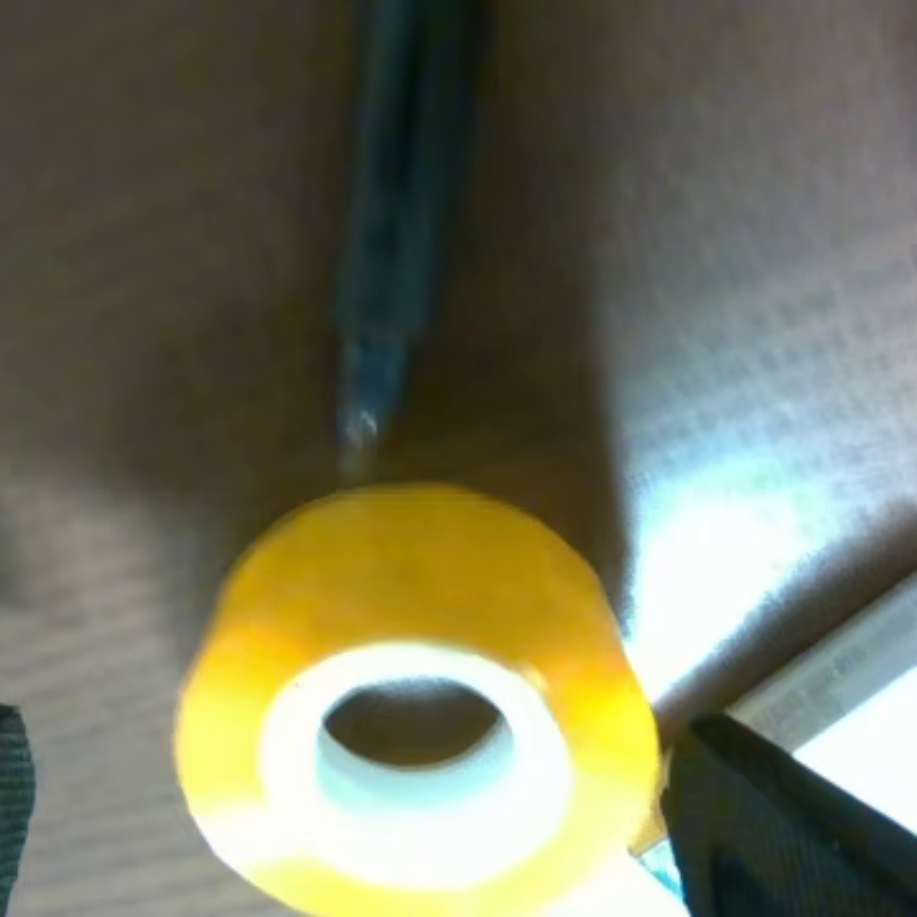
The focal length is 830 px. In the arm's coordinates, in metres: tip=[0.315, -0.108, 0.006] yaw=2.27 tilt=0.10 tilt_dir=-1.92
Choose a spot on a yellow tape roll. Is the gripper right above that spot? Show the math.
Yellow tape roll: pixel (406, 584)
Going straight down, the gripper lands at: (334, 751)
Offset right in the picture ≈ 0.006 m
Offset up in the picture ≈ 0.025 m
Picture right, in the arm's axes = (cos(yaw), sin(yaw)) = (cos(2.27), sin(2.27)) = (-0.644, 0.765)
Picture up, in the arm's axes = (-sin(yaw), cos(yaw)) = (-0.765, -0.644)
Move = offset right * picture right + offset up * picture up = 0.006 * (-0.644, 0.765) + 0.025 * (-0.765, -0.644) = (-0.023, -0.012) m
New position = tip + move = (0.315, -0.108) + (-0.023, -0.012) = (0.292, -0.120) m
Distance to move = sqrt((-0.023)^2 + (-0.012)^2) = 0.026 m
Lined up (within 0.02 m)? 0.026 >= 0.02, so no
